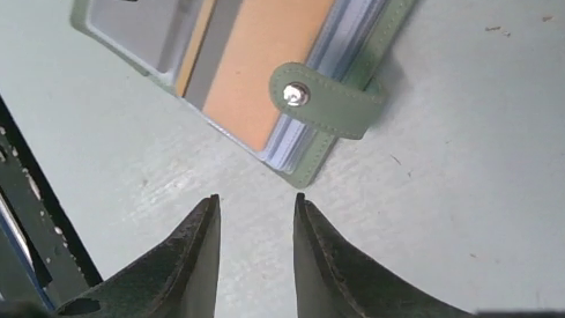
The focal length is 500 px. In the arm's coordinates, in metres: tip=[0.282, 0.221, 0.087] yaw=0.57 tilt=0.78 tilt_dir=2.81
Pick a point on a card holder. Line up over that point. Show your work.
Card holder: at (258, 29)
Going straight down, the gripper lands at: (351, 144)
Offset right in the picture ~ -0.038 m
Offset up in the picture ~ 0.047 m
Picture right, in the arm's axes = (cos(yaw), sin(yaw)) = (cos(0.57), sin(0.57)) = (0.842, 0.540)
Picture up, in the arm's axes = (-sin(yaw), cos(yaw)) = (-0.540, 0.842)
Move = offset right * picture right + offset up * picture up = -0.038 * (0.842, 0.540) + 0.047 * (-0.540, 0.842) = (-0.057, 0.019) m
Target = tip + move = (0.282, 0.221) + (-0.057, 0.019) = (0.225, 0.240) m
Length of the move = sqrt((-0.057)**2 + 0.019**2) = 0.060 m
Already lined up (within 0.02 m)? 0.060 >= 0.02, so no
